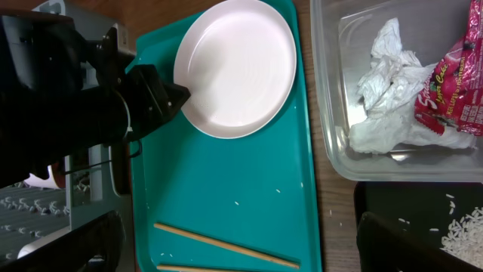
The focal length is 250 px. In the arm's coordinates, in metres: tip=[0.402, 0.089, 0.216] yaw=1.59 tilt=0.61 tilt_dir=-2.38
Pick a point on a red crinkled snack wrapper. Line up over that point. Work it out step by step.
Red crinkled snack wrapper: pixel (450, 97)
Going straight down, the gripper lands at: (318, 165)
Offset right in the picture: about 0.111 m
Offset up in the picture: about 0.068 m
Picture right, in the arm's axes = (cos(yaw), sin(yaw)) = (cos(1.59), sin(1.59)) = (-0.019, 1.000)
Picture up, in the arm's axes = (-sin(yaw), cos(yaw)) = (-1.000, -0.019)
Move = offset right * picture right + offset up * picture up = 0.111 * (-0.019, 1.000) + 0.068 * (-1.000, -0.019) = (-0.070, 0.110) m
Goal = tip + move = (0.402, 0.089) + (-0.070, 0.110) = (0.332, 0.199) m
Distance to move = sqrt((-0.070)^2 + 0.110^2) = 0.130 m
Lined up before the move (within 0.02 m)? 0.130 >= 0.02, so no
